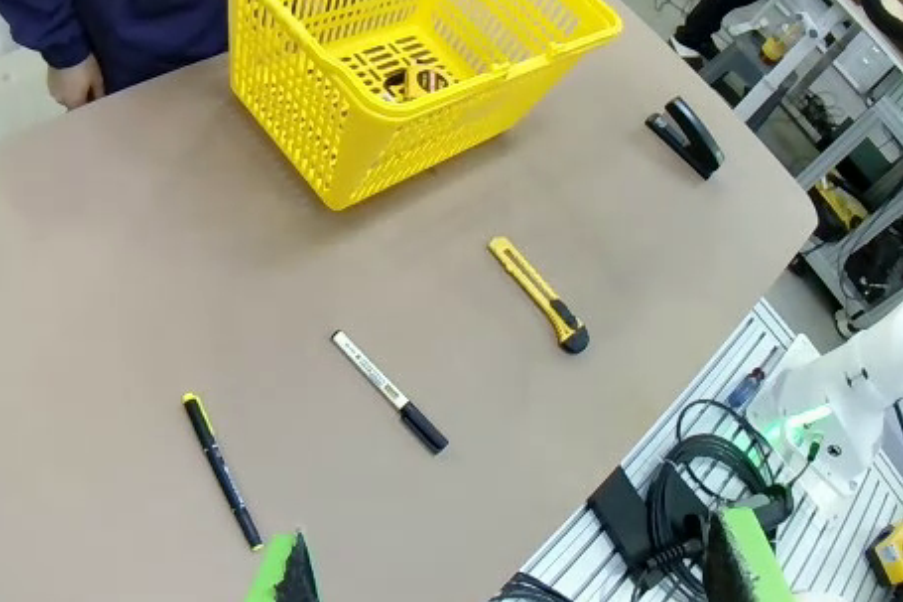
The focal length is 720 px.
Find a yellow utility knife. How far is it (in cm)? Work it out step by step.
Position in the image: (574, 338)
Edge pixels: (499, 237), (583, 350)
Span in the image = √((583 − 499)² + (350 − 237)²) = 141 px
Physical span ≈ 14.5 cm
Distance = focal length × physical span / span in the image = 720 × 14.5 / 141 = 74.0 cm
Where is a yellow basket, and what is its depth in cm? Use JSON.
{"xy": [354, 0], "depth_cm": 74.1}
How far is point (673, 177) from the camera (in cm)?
92.8
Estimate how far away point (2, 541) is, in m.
0.432
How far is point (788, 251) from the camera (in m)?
0.963
